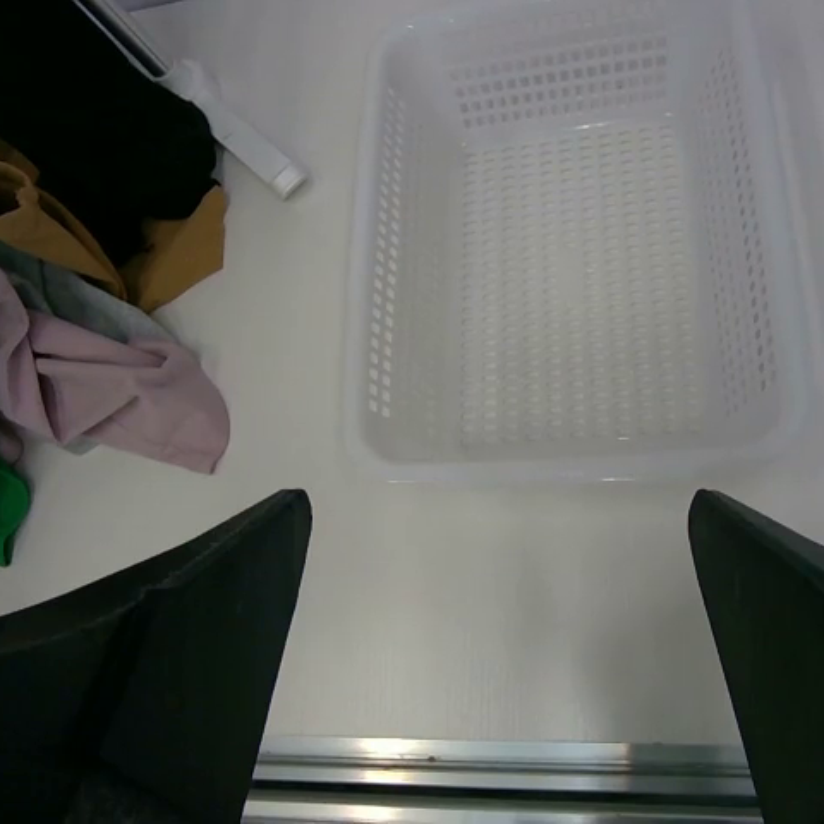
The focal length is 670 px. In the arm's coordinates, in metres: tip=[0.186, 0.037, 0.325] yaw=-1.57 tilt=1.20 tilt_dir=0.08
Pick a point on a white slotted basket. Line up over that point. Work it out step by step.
White slotted basket: pixel (575, 304)
Going straight down, the gripper lands at: (604, 597)
Gap right in the image ~ -0.009 m
Gap up in the image ~ 0.212 m
Image right, in the arm's axes = (cos(yaw), sin(yaw)) = (cos(-1.57), sin(-1.57)) = (0.001, -1.000)
Image up, in the arm's axes = (-sin(yaw), cos(yaw)) = (1.000, 0.001)
Move = gap right * image right + gap up * image up = -0.009 * (0.001, -1.000) + 0.212 * (1.000, 0.001) = (0.212, 0.009) m
Target = tip + move = (0.186, 0.037) + (0.212, 0.009) = (0.398, 0.046) m
Distance to move = sqrt(0.212**2 + 0.009**2) = 0.212 m
Lined up to begin with (within 0.02 m)? 0.212 >= 0.02, so no
